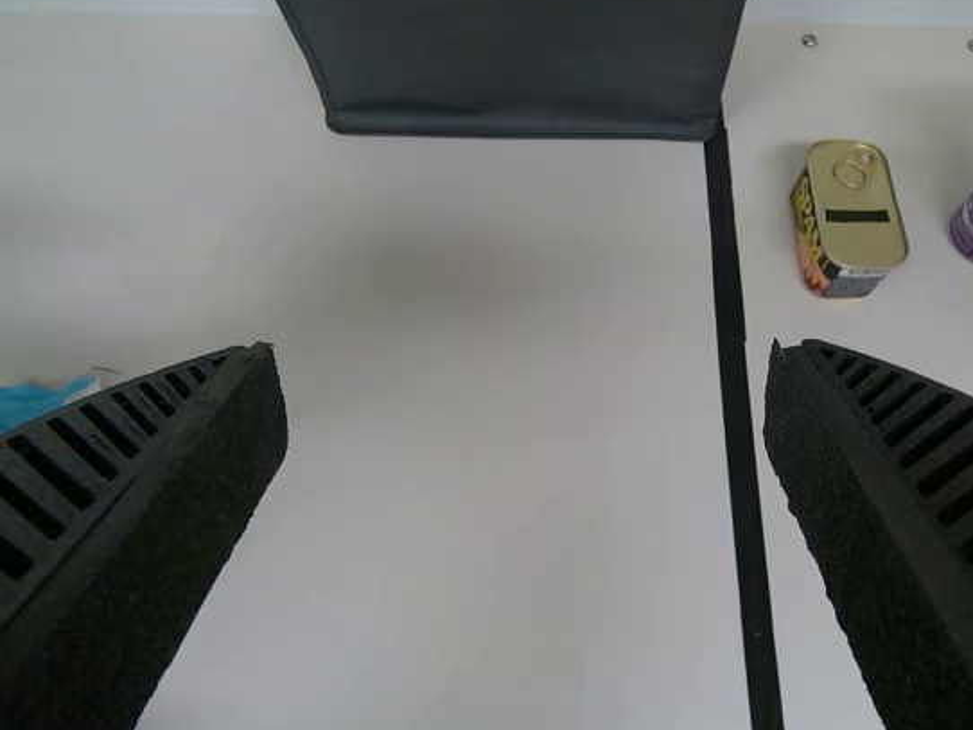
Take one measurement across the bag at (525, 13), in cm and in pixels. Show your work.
True size: about 29.3 cm
Edge pixels: (284, 13), (740, 13)
Apparent size = 740 - 284 = 456 px
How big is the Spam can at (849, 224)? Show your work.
True size: about 11.0 cm
Edge pixels: (839, 141), (859, 296)
Apparent size = sqrt((859 - 839)^2 + (296 - 141)^2) = 156 px
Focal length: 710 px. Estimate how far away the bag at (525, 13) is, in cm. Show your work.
Distance from the camera = focal length * true size / apparent size = 710 * 29.3 / 456 = 45.6 cm
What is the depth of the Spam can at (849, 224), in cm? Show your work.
Distance from the camera = focal length * true size / apparent size = 710 * 11.0 / 156 = 50.1 cm
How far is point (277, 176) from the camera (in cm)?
52.9
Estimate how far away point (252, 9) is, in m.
0.597
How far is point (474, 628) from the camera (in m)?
0.399
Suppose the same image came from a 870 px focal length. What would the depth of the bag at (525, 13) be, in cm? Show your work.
Distance from the camera = focal length * true size / apparent size = 870 * 29.3 / 456 = 55.9 cm
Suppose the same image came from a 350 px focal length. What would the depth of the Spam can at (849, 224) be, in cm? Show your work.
Distance from the camera = focal length * true size / apparent size = 350 * 11.0 / 156 = 24.7 cm
